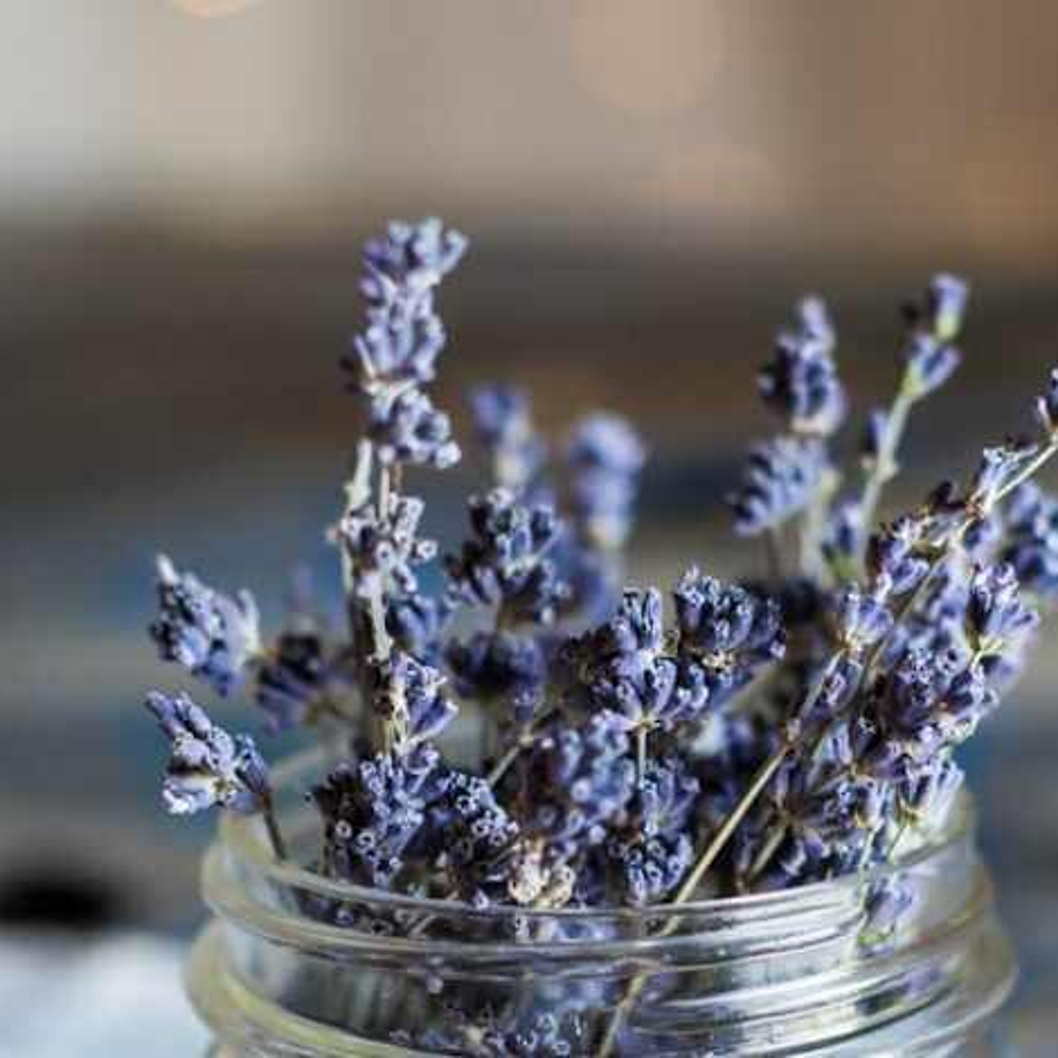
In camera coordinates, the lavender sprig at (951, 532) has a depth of 0.282 m.
